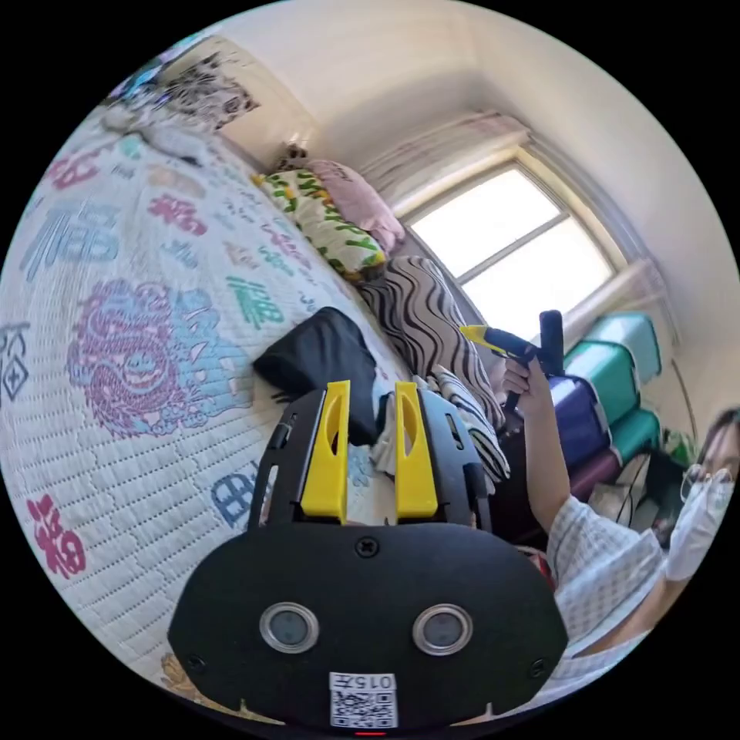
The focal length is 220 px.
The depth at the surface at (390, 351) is 1.068 metres.
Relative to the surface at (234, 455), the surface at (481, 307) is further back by 1.487 metres.
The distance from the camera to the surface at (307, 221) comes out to 1.021 metres.
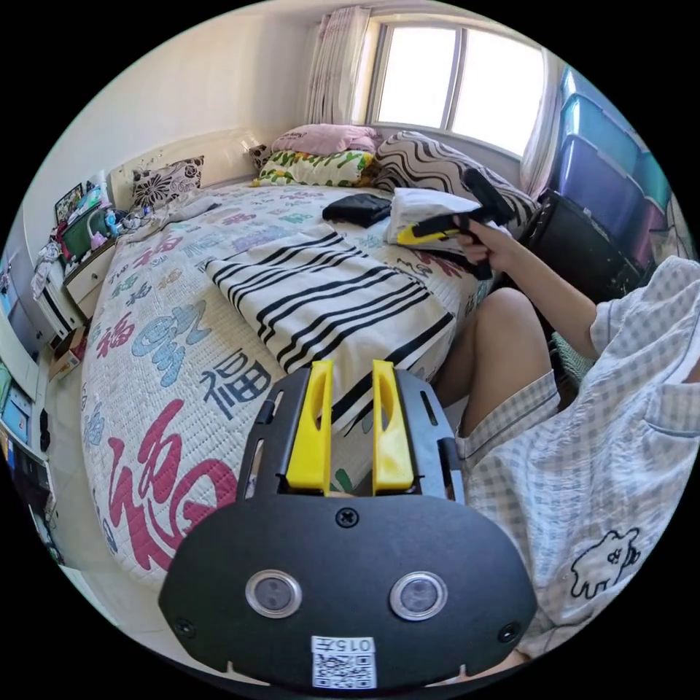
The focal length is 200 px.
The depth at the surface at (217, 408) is 0.215 metres.
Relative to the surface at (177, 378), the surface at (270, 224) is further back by 0.340 metres.
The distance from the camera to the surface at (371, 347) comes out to 0.286 metres.
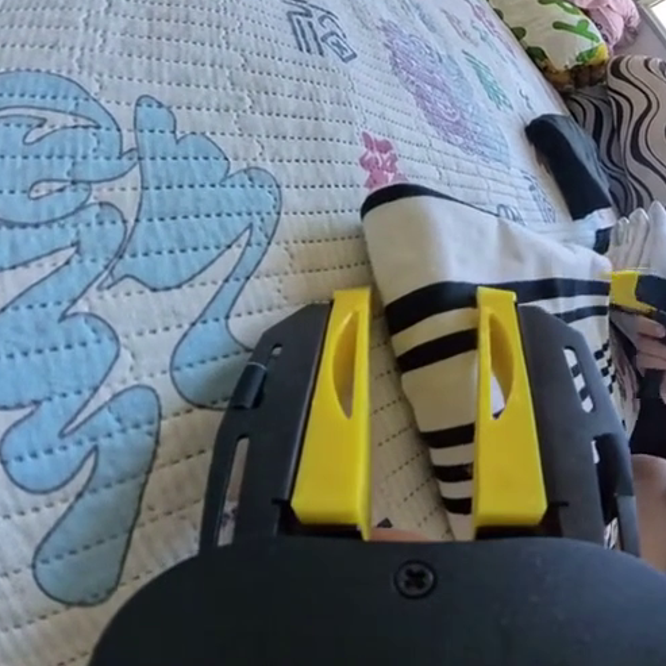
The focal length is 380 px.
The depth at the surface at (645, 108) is 0.839 metres.
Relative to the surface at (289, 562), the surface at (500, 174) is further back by 0.305 metres.
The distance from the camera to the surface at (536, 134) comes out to 0.485 metres.
